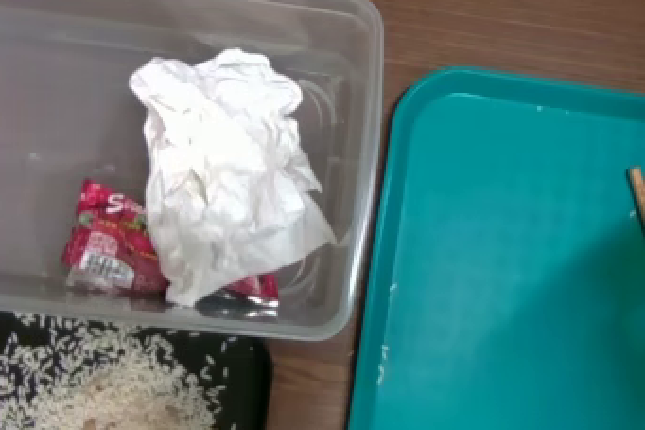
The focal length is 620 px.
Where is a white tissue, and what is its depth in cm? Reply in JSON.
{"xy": [237, 224], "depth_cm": 37.5}
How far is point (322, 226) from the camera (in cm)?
39.8
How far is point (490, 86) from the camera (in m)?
0.426
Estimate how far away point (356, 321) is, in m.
0.417
